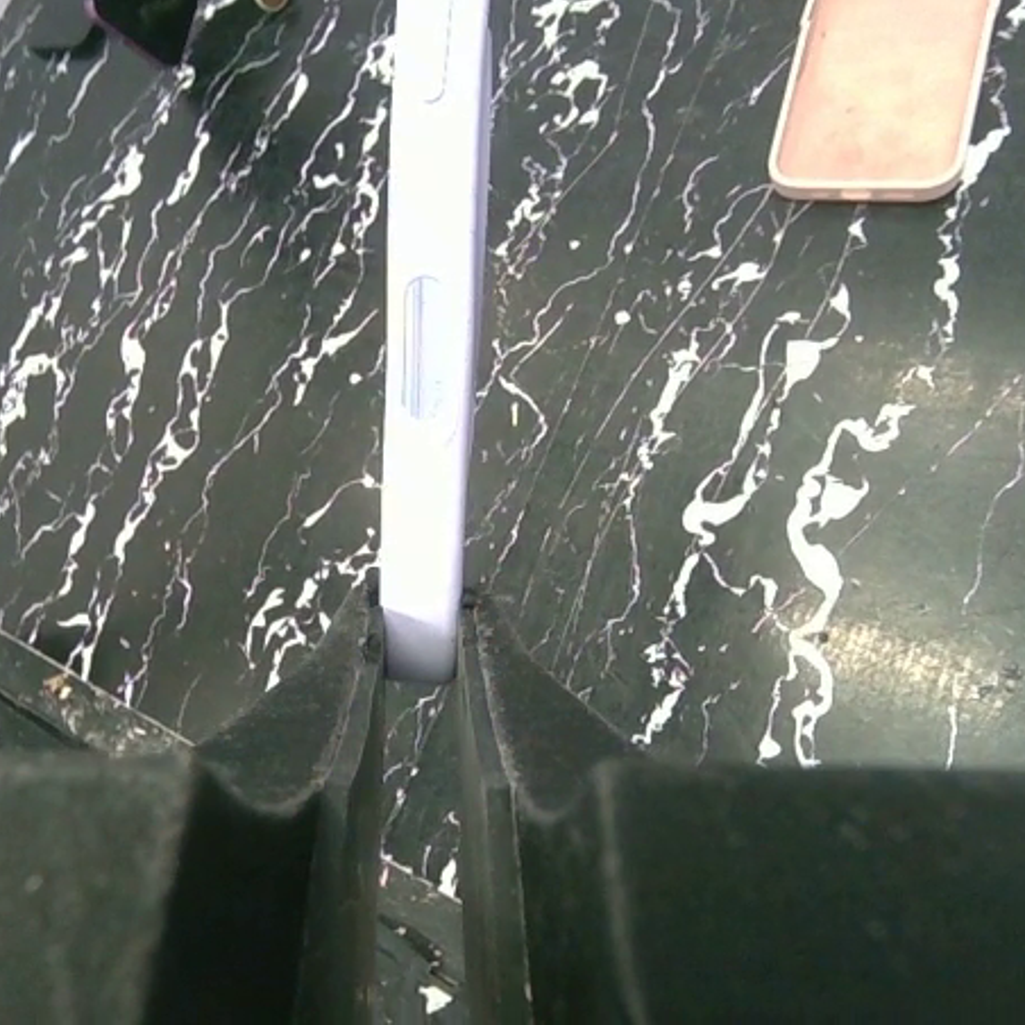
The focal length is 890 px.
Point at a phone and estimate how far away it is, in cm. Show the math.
Pixel: (883, 85)
Endpoints: (800, 45), (981, 85)
Size in the image = sqrt((981 - 800)**2 + (85 - 45)**2) = 185 px
Real size ~ 7.9 cm
Depth = focal length * real size / size in the image = 890 * 7.9 / 185 = 38.0 cm
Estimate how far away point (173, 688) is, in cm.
43.7
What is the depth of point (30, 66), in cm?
67.1
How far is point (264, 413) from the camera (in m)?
0.47
